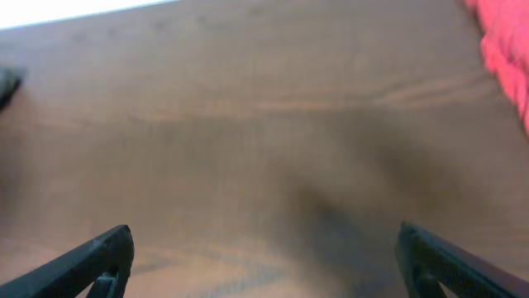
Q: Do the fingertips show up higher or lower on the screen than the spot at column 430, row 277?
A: higher
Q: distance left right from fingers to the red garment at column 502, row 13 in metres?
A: 0.282 to the right
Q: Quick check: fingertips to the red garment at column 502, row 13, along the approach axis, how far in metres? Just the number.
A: 0.283
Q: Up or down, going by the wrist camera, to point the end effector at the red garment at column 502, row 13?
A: up
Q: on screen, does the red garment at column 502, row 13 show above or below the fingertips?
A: above
